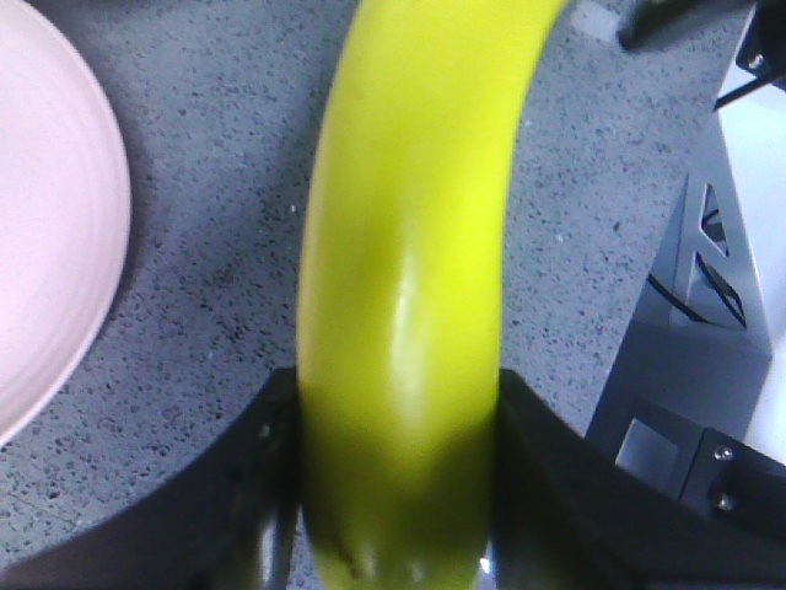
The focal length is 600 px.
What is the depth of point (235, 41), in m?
0.25
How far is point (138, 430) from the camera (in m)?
0.22
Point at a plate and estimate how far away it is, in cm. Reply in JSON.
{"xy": [64, 165], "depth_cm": 22.8}
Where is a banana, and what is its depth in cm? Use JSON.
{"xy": [399, 295], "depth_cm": 9.6}
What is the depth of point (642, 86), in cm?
27.1
